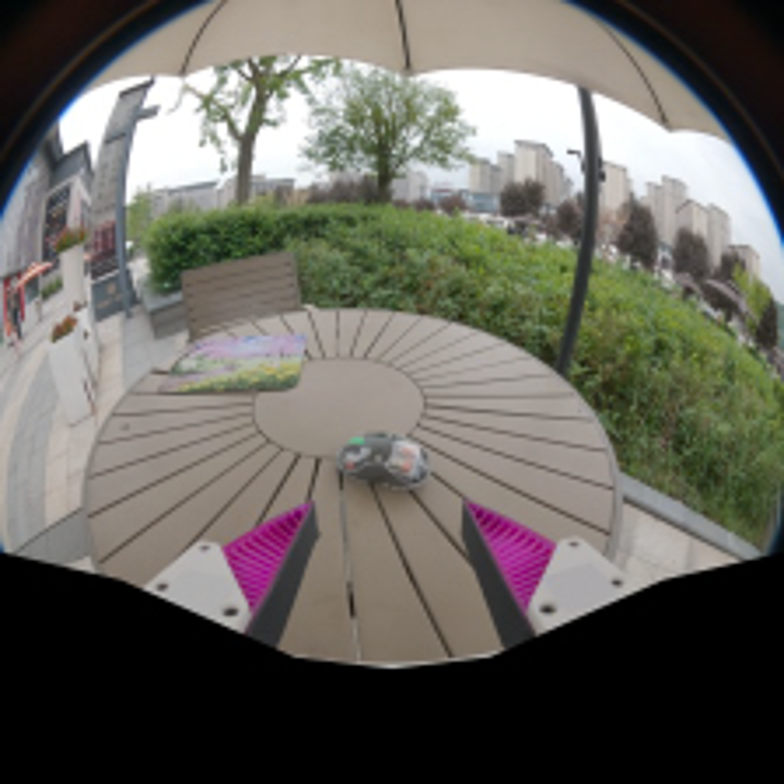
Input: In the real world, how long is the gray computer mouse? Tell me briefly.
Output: Roughly 92 mm at its longest.
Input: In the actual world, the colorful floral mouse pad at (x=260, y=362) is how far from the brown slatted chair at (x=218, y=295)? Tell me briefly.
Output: Close to 734 mm.
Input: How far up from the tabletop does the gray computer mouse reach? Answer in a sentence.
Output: Its top is 33 mm up.
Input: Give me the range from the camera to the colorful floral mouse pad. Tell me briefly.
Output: About 522 mm from the camera.
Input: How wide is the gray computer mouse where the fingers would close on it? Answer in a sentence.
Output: That'd be about 48 mm.
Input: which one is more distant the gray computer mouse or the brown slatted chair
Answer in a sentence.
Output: That's the brown slatted chair.
